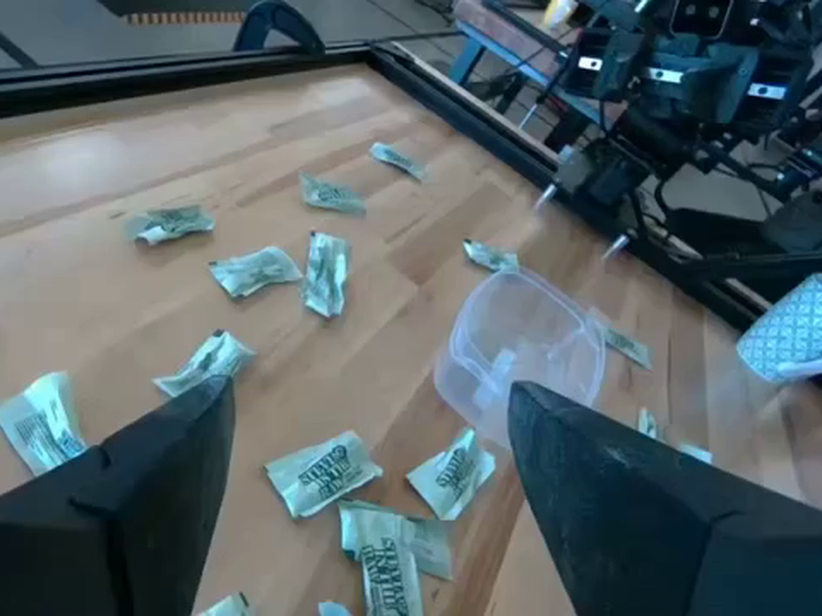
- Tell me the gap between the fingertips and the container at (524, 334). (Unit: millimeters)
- Roughly 340 mm
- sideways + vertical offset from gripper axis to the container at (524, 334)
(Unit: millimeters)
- Right: 137 mm and down: 103 mm
